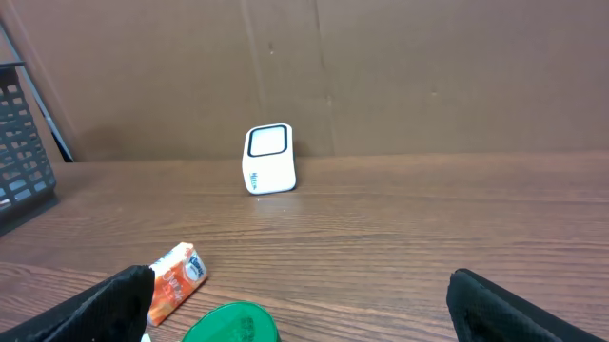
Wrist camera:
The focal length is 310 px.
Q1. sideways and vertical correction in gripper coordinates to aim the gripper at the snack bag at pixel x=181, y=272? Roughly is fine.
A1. Move the gripper 13 centimeters left and 17 centimeters down.

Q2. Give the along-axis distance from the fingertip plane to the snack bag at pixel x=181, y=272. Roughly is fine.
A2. Still 19 centimeters.

